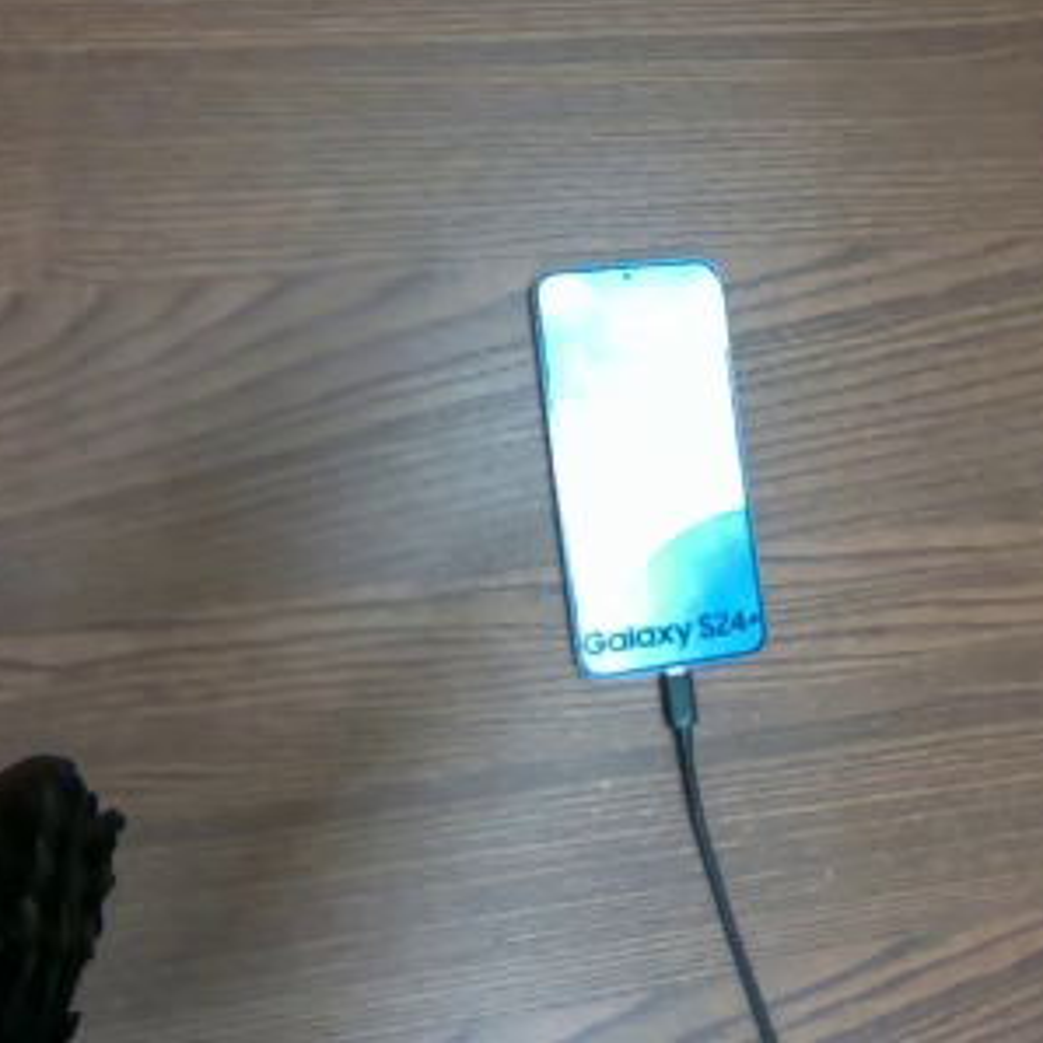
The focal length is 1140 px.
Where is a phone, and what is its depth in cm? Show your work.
Pixel: (635, 355)
Opposite edges: (623, 263), (673, 665)
Size in the image = sqrt((673 - 623)**2 + (665 - 263)**2) = 405 px
Physical size ~ 15.7 cm
Depth = focal length * physical size / size in the image = 1140 * 15.7 / 405 = 44.2 cm
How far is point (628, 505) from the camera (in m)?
0.44
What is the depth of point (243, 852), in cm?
40.4
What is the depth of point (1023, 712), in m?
0.48
